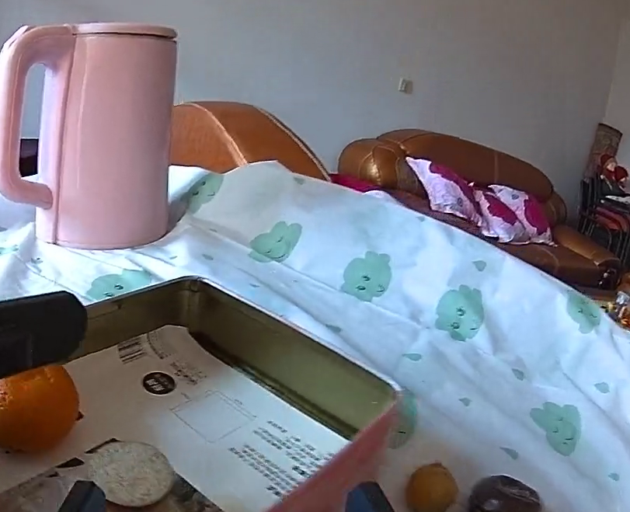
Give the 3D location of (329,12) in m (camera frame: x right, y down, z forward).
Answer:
(0.145, -1.417, 2.514)

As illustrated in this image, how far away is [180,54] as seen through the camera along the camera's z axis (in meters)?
2.233

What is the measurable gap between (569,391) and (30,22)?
2442 millimetres

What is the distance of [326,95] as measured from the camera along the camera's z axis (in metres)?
2.701

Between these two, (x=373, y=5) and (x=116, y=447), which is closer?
(x=116, y=447)

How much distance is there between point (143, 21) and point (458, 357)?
7.628 feet

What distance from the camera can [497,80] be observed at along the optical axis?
323.7 centimetres

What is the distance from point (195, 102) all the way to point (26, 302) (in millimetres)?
1559

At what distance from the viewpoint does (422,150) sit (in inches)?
111.63

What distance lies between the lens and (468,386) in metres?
0.322

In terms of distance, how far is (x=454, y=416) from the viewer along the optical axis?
0.283 meters

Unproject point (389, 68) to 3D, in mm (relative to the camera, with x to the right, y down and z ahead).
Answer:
(498, -1184, 2818)

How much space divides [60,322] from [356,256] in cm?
36.3

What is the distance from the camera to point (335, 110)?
276.1 cm

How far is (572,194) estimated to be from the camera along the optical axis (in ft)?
13.265

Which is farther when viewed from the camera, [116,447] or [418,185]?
[418,185]

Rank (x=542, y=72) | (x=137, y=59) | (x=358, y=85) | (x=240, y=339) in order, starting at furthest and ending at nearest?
(x=542, y=72), (x=358, y=85), (x=137, y=59), (x=240, y=339)

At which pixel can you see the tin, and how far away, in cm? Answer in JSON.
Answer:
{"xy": [280, 368], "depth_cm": 25.9}
